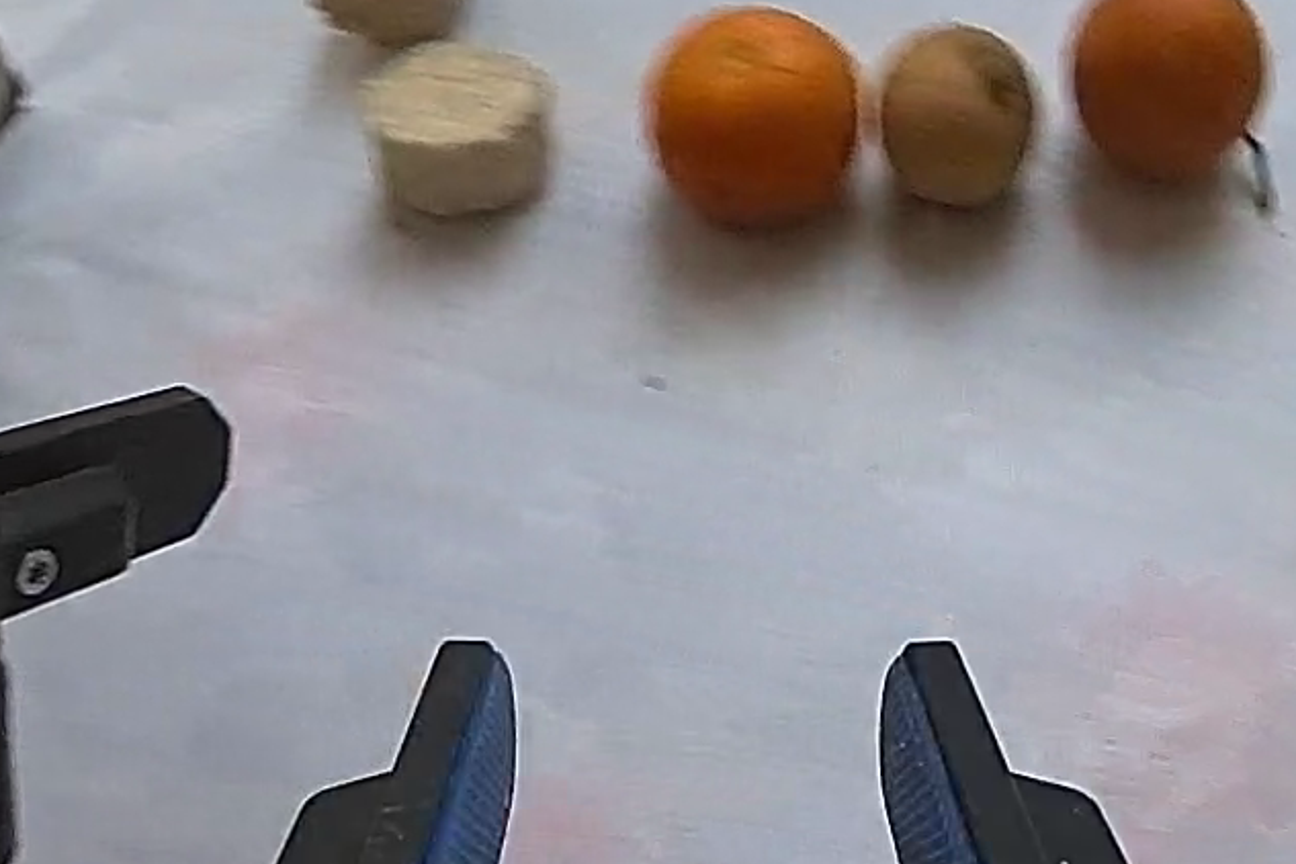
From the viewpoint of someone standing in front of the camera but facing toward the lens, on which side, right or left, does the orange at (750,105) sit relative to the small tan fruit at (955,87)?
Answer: right
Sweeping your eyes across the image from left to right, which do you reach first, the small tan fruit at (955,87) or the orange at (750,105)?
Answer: the orange
